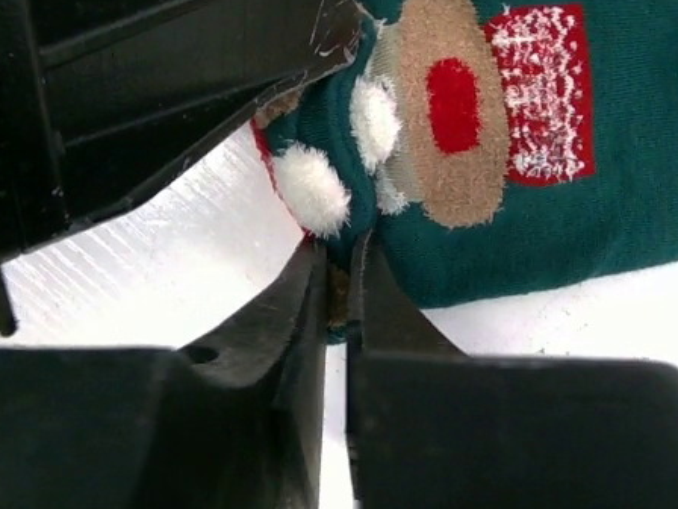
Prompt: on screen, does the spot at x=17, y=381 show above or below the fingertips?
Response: below

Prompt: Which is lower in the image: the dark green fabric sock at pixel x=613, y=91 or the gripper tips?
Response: the gripper tips

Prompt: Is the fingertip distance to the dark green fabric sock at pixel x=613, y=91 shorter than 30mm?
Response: nope

